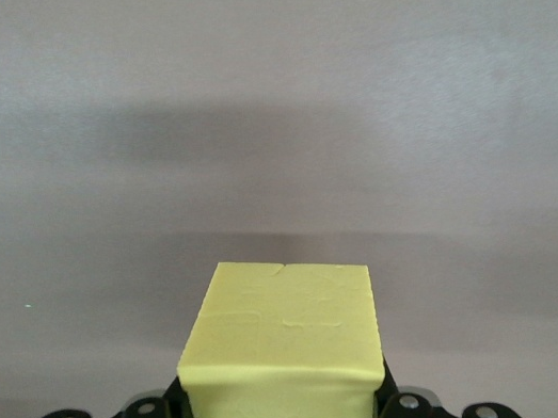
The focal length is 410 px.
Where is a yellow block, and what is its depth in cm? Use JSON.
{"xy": [281, 370], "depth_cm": 12.2}
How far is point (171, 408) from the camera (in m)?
0.116
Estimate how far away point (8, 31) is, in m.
0.214
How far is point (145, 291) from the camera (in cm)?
24.5
